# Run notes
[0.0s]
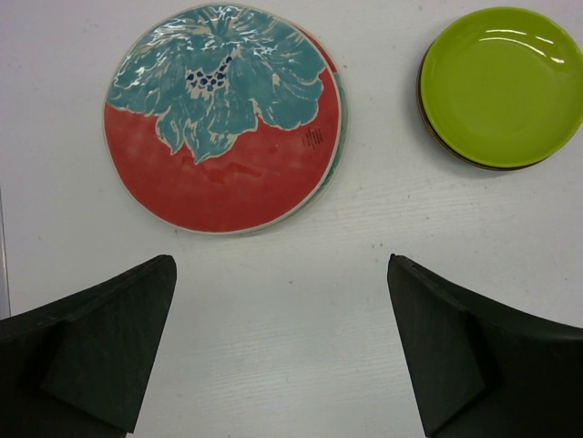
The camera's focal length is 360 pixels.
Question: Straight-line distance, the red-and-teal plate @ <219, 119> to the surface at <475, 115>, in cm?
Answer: 24.1

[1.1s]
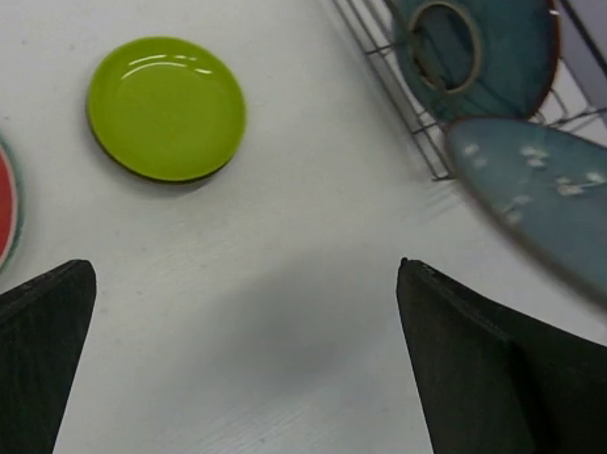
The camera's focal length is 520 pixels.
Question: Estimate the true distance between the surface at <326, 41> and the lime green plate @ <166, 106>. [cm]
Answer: 22.6

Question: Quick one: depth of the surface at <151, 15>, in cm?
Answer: 52.4

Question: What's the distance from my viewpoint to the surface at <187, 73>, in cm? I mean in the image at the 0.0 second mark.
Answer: 33.4

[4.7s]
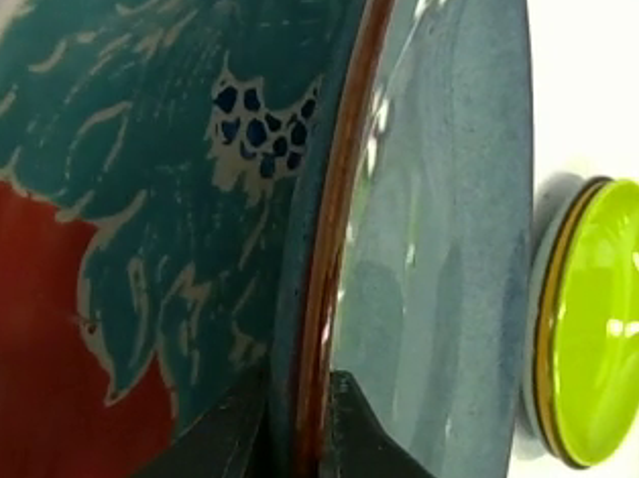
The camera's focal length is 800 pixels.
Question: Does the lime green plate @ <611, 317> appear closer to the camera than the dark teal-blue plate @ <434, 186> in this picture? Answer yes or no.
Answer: no

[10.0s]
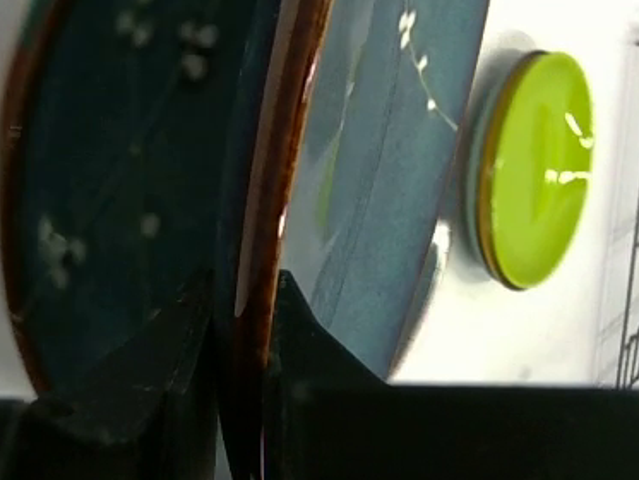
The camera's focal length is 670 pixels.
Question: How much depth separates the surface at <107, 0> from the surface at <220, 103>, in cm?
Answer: 4.3

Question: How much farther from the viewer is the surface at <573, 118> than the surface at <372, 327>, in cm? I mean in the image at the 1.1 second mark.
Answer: 20.7

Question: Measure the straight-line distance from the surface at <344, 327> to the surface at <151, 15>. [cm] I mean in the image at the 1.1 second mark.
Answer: 38.2

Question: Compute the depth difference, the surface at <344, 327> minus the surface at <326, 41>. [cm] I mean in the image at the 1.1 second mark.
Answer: -8.5

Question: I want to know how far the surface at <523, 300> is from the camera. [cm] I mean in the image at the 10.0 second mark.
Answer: 52.3

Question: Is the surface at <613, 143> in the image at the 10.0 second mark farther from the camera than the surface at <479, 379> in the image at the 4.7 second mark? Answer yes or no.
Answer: yes

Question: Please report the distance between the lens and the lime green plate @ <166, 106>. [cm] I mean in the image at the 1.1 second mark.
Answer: 48.9

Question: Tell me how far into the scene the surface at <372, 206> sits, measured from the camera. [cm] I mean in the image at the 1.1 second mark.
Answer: 57.3

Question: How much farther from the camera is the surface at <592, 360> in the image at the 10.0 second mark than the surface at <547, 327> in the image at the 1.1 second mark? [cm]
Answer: 59.8

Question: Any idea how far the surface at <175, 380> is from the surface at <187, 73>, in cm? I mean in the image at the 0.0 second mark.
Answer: 29.5

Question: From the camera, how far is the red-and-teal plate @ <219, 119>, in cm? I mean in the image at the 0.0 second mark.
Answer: 33.3

